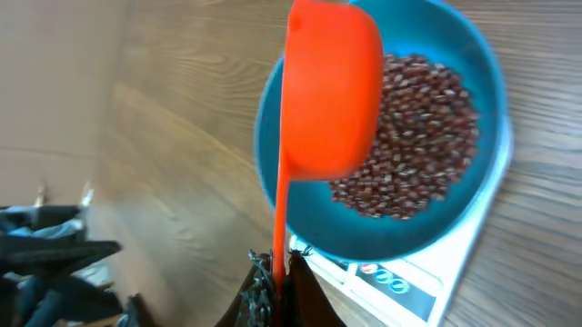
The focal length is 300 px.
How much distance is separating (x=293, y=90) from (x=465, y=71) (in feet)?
0.51

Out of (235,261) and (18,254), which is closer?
(18,254)

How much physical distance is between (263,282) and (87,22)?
0.86m

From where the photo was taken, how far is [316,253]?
297mm

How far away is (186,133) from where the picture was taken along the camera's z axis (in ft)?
1.68

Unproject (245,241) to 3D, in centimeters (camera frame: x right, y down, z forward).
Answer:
(-5.6, 10.5, 39.0)

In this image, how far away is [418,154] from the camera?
20.6 cm

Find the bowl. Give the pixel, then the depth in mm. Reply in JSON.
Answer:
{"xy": [459, 36], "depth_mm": 159}

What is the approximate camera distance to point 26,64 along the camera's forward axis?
25.73 inches

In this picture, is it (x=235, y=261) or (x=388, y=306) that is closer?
(x=388, y=306)

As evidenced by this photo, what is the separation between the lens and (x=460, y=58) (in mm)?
178

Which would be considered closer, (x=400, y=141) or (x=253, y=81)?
(x=400, y=141)

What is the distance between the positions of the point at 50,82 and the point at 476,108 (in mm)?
867

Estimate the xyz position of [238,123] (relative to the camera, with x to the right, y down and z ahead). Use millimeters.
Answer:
(-71, -54, 421)

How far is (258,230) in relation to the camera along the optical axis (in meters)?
0.38

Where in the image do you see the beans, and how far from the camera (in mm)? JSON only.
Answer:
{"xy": [418, 136], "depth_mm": 206}

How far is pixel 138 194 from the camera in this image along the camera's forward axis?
24.39 inches

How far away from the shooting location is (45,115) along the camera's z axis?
0.71 metres

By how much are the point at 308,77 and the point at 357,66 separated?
15mm

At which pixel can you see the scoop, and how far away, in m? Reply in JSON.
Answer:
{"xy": [332, 100], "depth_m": 0.084}
